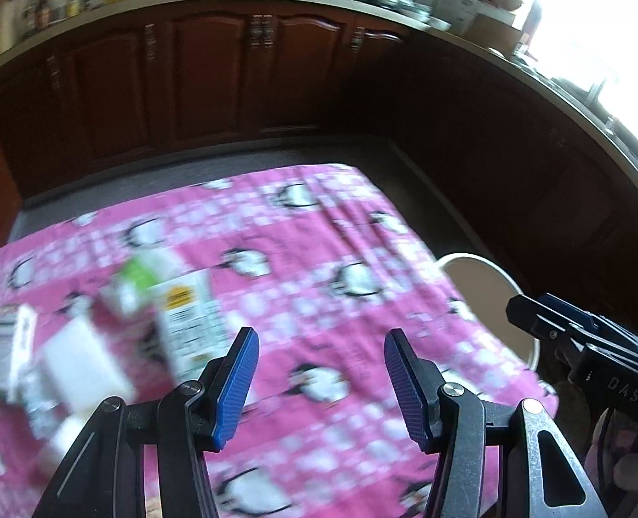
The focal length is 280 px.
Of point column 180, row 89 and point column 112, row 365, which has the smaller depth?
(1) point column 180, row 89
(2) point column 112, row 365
2
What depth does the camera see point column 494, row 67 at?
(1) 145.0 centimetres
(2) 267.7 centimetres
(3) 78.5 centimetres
3
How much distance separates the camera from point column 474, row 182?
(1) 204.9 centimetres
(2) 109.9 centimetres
2
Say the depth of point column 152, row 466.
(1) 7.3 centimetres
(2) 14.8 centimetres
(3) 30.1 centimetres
2
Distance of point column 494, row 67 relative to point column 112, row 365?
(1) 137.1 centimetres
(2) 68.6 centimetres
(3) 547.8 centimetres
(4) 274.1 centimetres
1
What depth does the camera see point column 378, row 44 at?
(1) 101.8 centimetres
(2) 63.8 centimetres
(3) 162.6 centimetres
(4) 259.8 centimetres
1
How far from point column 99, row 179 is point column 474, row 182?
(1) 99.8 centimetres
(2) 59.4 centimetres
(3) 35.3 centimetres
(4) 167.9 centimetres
4
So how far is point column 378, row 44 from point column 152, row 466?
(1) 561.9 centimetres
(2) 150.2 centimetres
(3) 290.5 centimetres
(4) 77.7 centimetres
2
